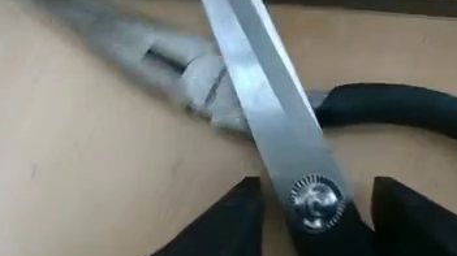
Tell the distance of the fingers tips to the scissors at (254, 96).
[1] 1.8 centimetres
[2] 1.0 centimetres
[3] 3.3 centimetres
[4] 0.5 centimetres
3
